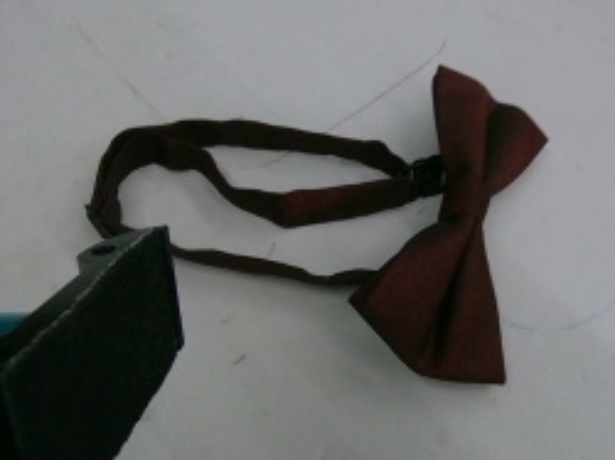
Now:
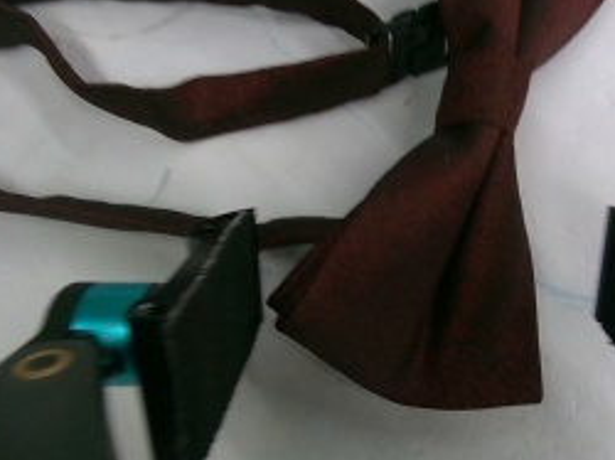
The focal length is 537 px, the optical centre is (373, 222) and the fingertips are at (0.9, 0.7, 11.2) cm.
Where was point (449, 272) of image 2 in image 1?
[448, 296]
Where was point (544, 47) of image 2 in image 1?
[499, 180]
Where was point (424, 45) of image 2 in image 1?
[429, 179]
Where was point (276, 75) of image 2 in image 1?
[345, 190]
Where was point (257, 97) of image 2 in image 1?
[332, 203]
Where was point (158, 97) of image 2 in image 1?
[277, 197]
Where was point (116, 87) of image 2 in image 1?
[250, 193]
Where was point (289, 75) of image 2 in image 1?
[352, 191]
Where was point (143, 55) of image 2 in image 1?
[262, 178]
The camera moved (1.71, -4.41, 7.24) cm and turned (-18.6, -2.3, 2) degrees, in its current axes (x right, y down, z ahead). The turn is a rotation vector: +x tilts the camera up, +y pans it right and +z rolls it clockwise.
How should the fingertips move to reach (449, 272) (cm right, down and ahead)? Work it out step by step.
Match in image 1: (448, 296)
Lens distortion: small
Without the rotation = (448, 296) rotated by (18.6, 2.3, -2) degrees = (471, 117)
Shift in y = 117 − 272 = -155 px
Pixels from centre = 117 − 222 = -105 px
Depth = (focal length × move down − pixels from centre × move ahead) / shift = (537 × (-4.41) − (-105) × 7.24) / (-155) = (-2368.17 − (-760.2)) / (-155) = -1607.97 / (-155) = 10.4 cm
Right of the camera = (x − centre x) × depth / focal length = (449 − 373) × 10.4 / 537 = 1.5 cm
Down from the camera = (y − centre y) × depth / focal length = (272 − 222) × 10.4 / 537 = 1.0 cm
From the fingertips = (right, down, depth) − fingertips = (1.5, 1.0, 10.4) − (0.9, 0.7, 11.2) = (0.6, 0.3, -0.8) cm
Would the fingertips close on that exact spot? yes
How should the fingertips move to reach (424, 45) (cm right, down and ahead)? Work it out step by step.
Match in image 1: (429, 179)
Lens distortion: small
Without the rotation = (429, 179) rotated by (18.6, 2.3, -2) degrees = (452, -11)
Shift in y = -11 − 45 = -56 px
Pixels from centre = -11 − 222 = -233 px
Depth = (focal length × move down − pixels from centre × move ahead) / shift = (537 × (-4.41) − (-233) × 7.24) / (-56) = (-2368.17 − (-1686.92)) / (-56) = -681.25 / (-56) = 12.2 cm
Right of the camera = (x − centre x) × depth / focal length = (424 − 373) × 12.2 / 537 = 1.2 cm
Down from the camera = (y − centre y) × depth / focal length = (45 − 222) × 12.2 / 537 = -4.0 cm
From the fingertips = (right, down, depth) − fingertips = (1.2, -4.0, 12.2) − (0.9, 0.7, 11.2) = (0.3, -4.7, 1.0) cm
Would the fingertips close on that exact spot? no
